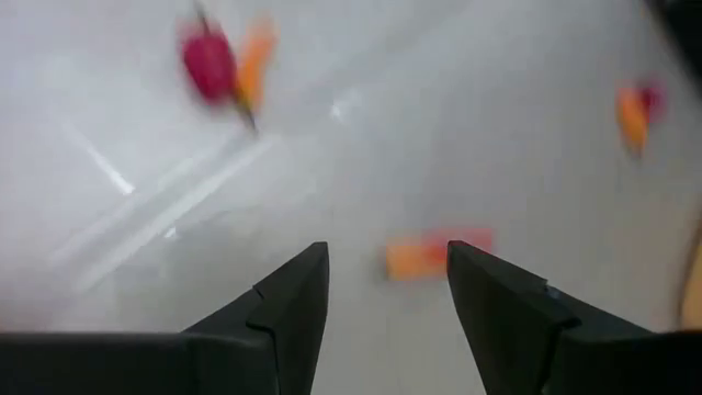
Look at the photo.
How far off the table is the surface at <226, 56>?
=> 0.022 metres.
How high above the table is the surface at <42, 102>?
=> 0.000 metres.
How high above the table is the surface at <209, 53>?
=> 0.024 metres.
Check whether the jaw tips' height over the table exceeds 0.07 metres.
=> Yes.
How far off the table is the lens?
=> 0.202 metres.
